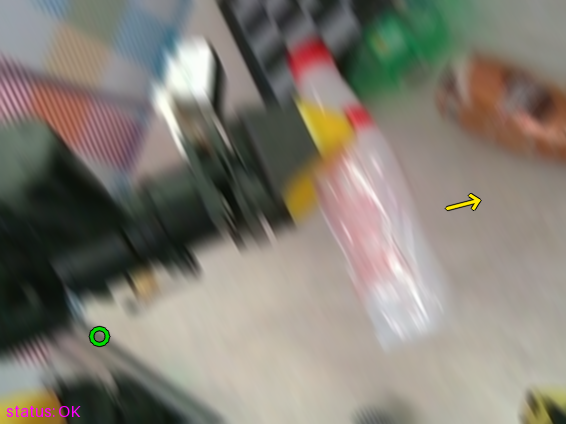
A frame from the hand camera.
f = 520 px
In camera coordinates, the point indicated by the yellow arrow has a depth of 0.458 meters.
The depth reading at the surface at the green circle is 0.765 meters.
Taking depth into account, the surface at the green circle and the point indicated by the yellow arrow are 0.574 meters apart.
